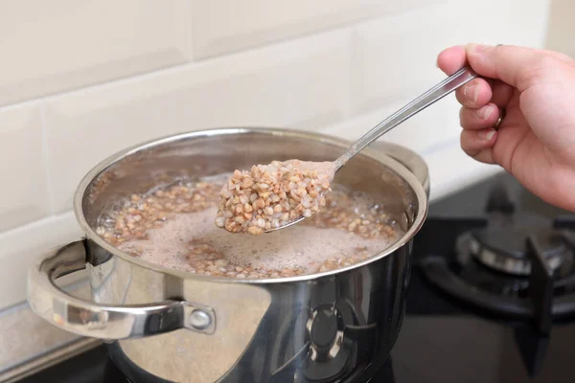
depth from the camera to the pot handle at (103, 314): 535 mm
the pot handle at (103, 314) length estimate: 93 mm
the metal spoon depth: 655 mm
